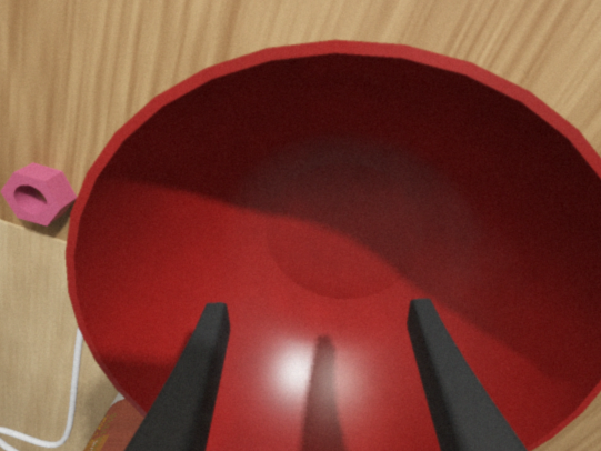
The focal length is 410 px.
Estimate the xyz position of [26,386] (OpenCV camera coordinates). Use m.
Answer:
(-0.192, 0.112, 0.297)

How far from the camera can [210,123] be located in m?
0.146

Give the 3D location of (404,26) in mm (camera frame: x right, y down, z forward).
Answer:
(42, -80, 160)

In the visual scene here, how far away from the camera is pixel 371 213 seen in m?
0.195

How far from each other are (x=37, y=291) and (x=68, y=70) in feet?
0.451

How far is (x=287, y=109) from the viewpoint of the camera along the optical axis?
0.154m

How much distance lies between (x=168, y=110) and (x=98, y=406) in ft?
0.869

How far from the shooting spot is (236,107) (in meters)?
0.142

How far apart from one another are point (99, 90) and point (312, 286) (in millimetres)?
139

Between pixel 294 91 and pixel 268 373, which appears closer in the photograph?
pixel 294 91

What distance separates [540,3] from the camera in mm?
150

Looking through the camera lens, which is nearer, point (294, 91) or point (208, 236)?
point (294, 91)

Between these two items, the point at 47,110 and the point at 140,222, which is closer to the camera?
the point at 140,222

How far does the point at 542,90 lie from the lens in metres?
0.165

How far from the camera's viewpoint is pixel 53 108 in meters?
0.196

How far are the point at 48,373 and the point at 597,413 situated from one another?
1.182 feet

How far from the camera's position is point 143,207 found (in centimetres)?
16.0
